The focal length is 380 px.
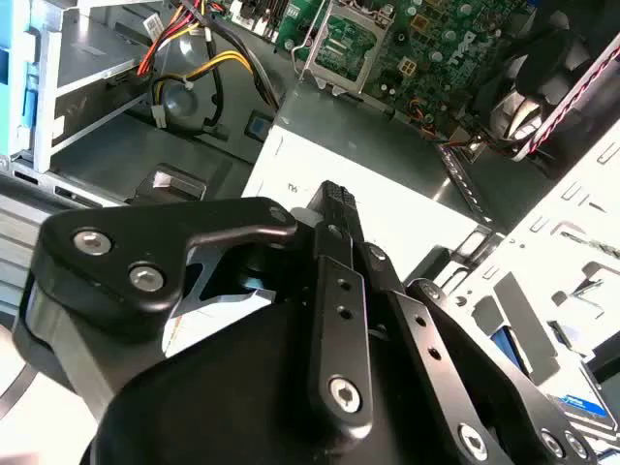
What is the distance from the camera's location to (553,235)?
37.4 cm

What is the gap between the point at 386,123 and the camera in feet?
0.997

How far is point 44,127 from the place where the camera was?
0.196m

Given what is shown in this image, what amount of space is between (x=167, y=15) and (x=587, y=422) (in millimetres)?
503

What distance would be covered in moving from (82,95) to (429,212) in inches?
8.49

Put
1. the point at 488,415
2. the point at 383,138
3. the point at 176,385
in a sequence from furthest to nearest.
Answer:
the point at 383,138 > the point at 488,415 > the point at 176,385

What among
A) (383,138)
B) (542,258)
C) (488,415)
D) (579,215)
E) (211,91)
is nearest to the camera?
(488,415)

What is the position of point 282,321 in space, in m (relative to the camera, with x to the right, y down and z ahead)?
(-0.006, 0.020, 0.085)

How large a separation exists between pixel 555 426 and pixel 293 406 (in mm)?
60

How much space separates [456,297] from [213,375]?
0.198 metres

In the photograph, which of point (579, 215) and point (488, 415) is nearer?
point (488, 415)

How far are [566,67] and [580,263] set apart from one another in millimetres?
295

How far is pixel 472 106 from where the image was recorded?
0.860 ft

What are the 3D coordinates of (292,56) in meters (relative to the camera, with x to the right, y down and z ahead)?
(-0.013, -0.131, 0.287)

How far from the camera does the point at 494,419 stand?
89 mm

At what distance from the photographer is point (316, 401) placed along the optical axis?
0.060m

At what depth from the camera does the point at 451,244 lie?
227 mm

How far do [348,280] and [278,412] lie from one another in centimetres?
4.0

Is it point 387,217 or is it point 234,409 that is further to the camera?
point 387,217

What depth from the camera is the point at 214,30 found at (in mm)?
282

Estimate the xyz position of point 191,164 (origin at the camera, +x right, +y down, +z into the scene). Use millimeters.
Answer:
(-100, -57, 326)

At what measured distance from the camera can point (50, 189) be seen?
0.698 feet
